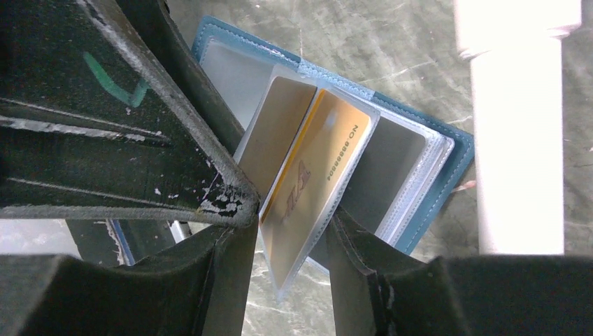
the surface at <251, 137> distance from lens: 121 mm
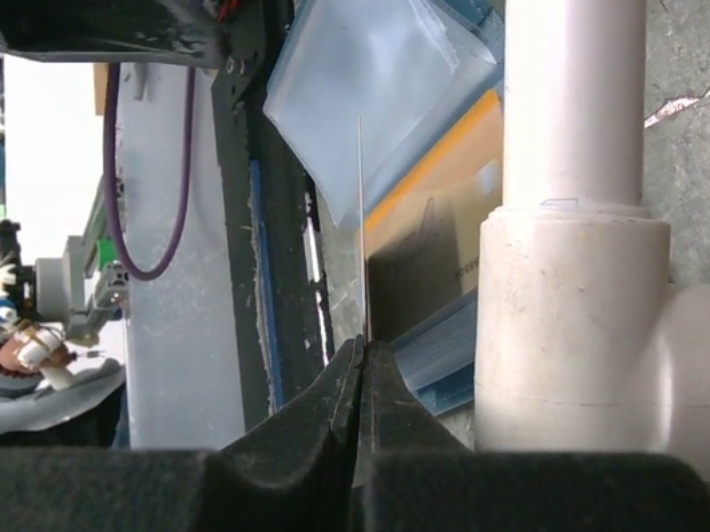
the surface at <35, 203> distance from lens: 2323 mm
